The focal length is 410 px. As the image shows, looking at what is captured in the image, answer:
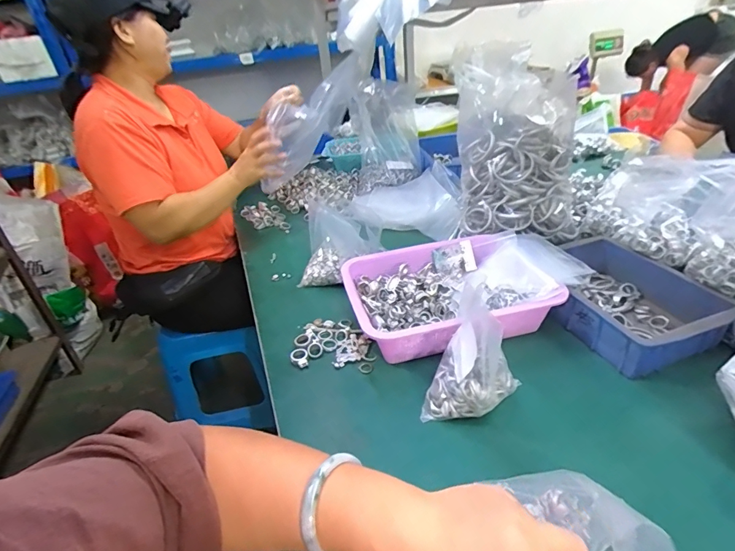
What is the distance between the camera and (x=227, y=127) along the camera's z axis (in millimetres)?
1072

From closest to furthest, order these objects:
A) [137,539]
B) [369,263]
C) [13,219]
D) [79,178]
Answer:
[137,539] < [369,263] < [13,219] < [79,178]

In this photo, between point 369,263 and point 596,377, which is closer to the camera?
point 596,377

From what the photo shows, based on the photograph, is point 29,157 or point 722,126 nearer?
point 722,126

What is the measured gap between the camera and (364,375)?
57.2 cm

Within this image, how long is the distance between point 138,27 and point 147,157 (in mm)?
244

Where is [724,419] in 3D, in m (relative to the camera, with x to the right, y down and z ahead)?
(0.415, 0.167, 0.471)

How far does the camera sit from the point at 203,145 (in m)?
1.06

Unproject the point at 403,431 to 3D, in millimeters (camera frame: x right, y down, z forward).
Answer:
(44, 191, 497)

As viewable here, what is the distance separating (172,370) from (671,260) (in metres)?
1.13

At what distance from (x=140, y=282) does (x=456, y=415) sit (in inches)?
29.09

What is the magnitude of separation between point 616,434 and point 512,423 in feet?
0.38

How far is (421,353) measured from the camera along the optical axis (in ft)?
1.90

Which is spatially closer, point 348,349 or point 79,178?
point 348,349

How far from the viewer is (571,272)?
0.61m

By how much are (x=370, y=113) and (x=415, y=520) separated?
1.13 metres

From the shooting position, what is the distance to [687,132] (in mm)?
1093

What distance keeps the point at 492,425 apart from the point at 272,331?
14.28 inches

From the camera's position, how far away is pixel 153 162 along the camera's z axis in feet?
2.68

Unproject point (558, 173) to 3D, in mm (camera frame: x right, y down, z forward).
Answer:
(347, -186, 737)

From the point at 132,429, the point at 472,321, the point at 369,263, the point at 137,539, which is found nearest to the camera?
the point at 137,539

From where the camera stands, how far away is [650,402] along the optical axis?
503 millimetres

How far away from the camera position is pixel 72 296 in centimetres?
152.1
